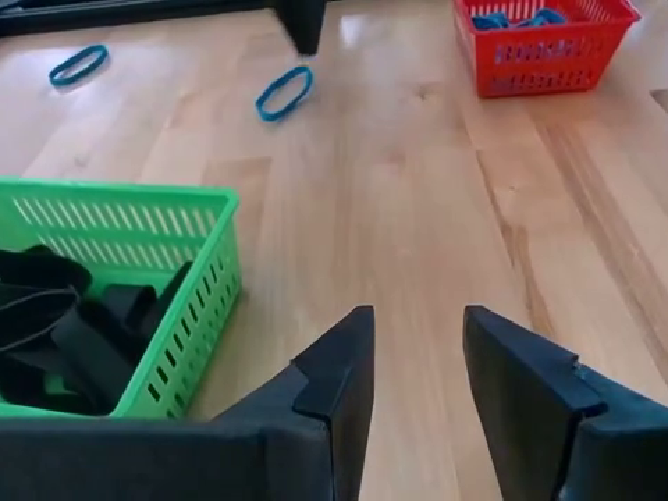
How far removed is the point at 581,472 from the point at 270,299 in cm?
19.6

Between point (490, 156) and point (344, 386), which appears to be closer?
point (344, 386)

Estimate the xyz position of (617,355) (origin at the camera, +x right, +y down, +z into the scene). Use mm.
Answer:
(125, 47, 186)

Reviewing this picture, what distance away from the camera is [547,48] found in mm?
297

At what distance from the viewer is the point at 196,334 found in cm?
19.7

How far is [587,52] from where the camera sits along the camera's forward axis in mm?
295

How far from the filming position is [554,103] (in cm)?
32.0

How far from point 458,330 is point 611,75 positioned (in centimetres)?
26.7

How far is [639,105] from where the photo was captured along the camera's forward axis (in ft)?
0.995

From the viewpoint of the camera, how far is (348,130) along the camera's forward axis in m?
0.334

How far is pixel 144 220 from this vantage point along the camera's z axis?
0.234 meters

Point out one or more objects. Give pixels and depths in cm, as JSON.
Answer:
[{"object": "green basket", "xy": [195, 347], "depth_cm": 19.8}]

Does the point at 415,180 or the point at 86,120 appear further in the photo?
the point at 86,120

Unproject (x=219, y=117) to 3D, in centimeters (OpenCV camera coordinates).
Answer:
(-9.1, -10.6, 37.2)

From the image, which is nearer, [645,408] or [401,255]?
[645,408]

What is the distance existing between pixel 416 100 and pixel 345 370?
0.314 meters

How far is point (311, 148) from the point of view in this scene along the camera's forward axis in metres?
0.326

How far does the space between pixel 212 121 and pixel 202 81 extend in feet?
0.246
